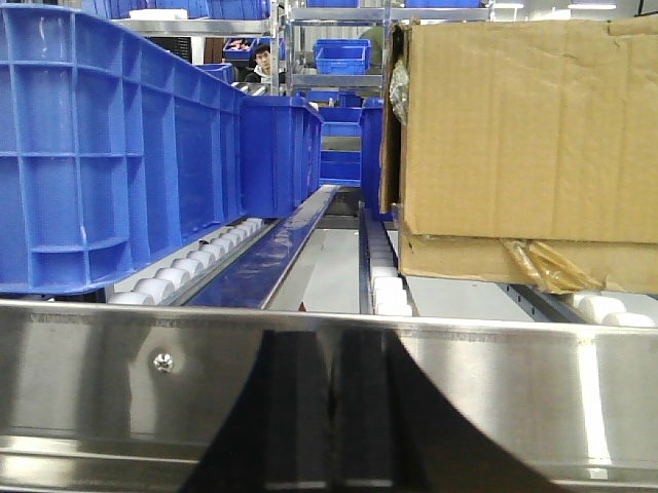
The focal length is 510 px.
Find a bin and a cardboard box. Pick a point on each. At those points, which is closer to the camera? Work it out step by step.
Bin: pixel (103, 145), depth ~ 32.8 cm
Cardboard box: pixel (524, 135), depth ~ 37.1 cm
Depths: 32.8 < 37.1
Answer: bin
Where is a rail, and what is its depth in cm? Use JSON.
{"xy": [329, 320], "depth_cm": 24.5}
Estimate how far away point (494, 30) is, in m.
0.362
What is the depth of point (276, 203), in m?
0.714
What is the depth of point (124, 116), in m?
0.348
